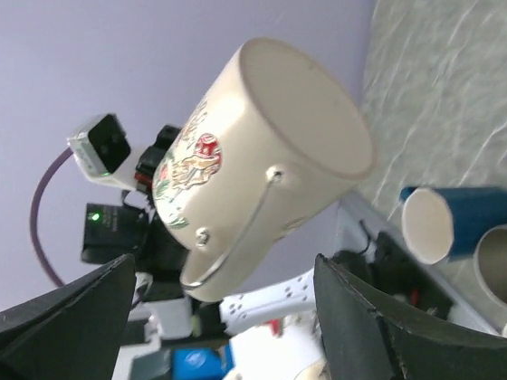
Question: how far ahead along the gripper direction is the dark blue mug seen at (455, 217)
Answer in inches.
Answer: 5.6 in in the pointing direction.

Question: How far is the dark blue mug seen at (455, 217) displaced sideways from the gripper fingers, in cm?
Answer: Looks like 22.2 cm to the right.

